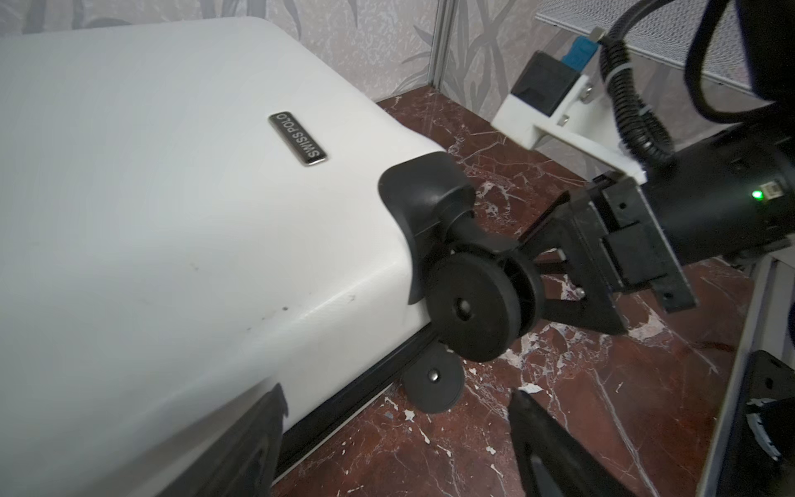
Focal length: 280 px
How far away along the pointing direction is the caster wheel at x=432, y=378 from the gripper fingertips?
127mm
Which way to the caster wheel at x=432, y=378 from the tool tip, left or right?
Right
